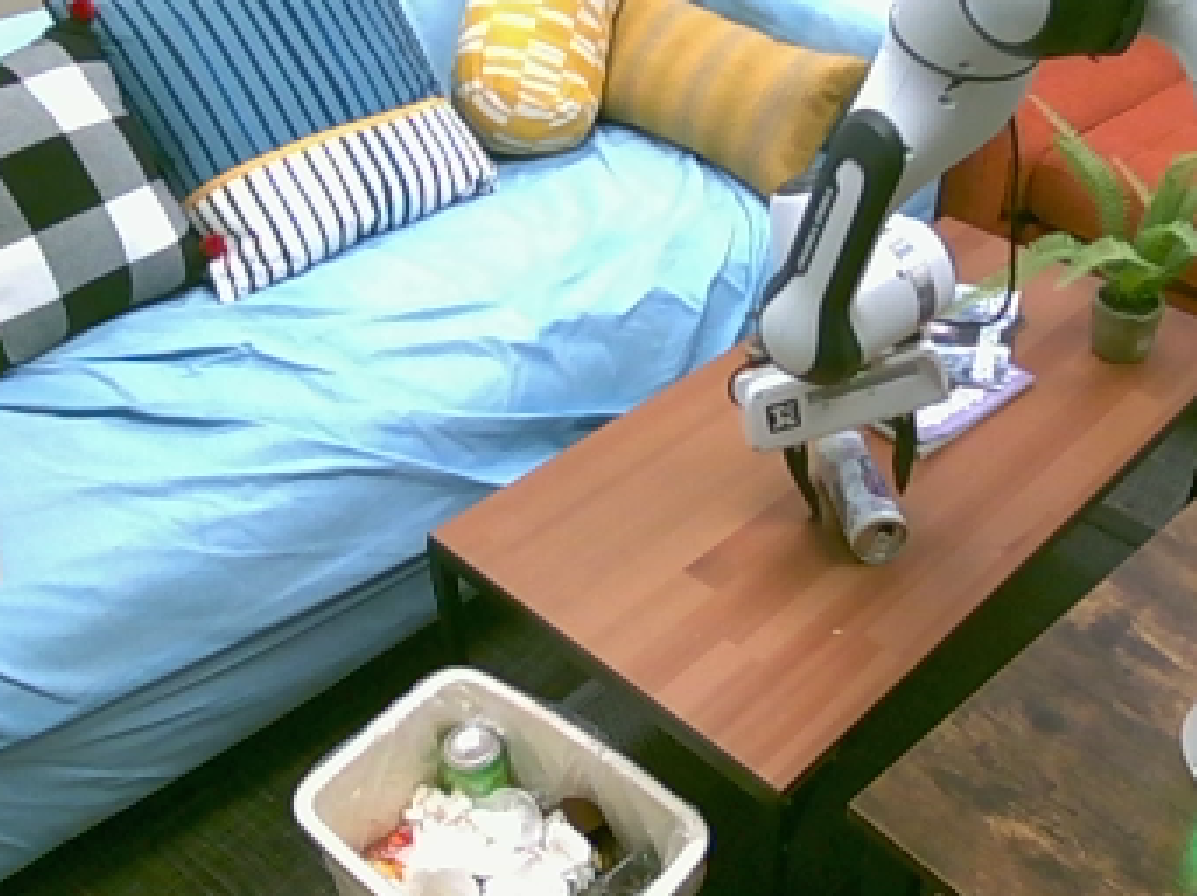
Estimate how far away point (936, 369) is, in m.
1.289
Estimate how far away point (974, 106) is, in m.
0.959
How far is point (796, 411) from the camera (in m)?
1.284
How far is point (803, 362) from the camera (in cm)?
110.3
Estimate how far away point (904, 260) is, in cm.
112.6
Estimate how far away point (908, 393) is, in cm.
130.0
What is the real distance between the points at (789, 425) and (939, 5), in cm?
47.2
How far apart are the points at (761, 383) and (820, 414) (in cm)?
6.8
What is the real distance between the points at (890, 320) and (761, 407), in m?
0.205
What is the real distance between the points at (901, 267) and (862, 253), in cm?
10.4
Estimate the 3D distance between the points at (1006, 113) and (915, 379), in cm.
37.1
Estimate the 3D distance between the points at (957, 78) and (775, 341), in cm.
27.0
